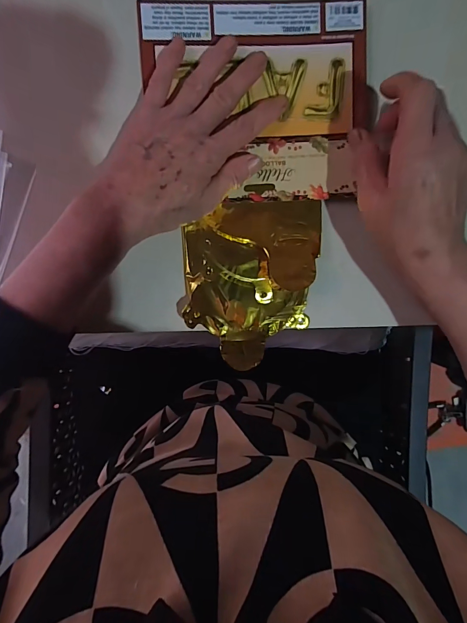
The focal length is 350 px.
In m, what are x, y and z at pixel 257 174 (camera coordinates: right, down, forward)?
(0.022, -0.122, 0.312)

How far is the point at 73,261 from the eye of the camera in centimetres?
24.9

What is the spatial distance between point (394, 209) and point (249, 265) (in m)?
0.127

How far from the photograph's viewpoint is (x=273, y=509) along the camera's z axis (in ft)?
0.648

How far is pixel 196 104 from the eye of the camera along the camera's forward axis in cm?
28.5

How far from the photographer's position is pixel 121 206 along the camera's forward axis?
0.849 ft

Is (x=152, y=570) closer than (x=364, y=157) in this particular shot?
Yes

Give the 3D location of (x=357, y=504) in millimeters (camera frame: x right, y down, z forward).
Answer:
(71, 110, 198)

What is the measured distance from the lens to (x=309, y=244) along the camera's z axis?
12.34 inches

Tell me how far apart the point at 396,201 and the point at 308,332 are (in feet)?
0.766

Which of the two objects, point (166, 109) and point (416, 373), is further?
point (416, 373)

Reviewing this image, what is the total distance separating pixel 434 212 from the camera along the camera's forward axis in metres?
0.251

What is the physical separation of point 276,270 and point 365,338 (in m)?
0.239

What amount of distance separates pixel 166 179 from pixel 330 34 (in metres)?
0.192

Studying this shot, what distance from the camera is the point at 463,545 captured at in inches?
7.25

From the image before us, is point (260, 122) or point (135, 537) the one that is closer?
point (135, 537)

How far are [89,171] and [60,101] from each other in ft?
0.198

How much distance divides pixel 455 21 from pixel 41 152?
1.315 ft

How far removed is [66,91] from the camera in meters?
0.294

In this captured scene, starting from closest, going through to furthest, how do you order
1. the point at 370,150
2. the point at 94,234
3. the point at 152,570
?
the point at 152,570, the point at 94,234, the point at 370,150

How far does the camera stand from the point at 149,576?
171mm

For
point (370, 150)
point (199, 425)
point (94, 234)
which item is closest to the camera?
point (94, 234)

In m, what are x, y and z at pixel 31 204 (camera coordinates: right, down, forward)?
(-0.175, -0.093, 0.302)
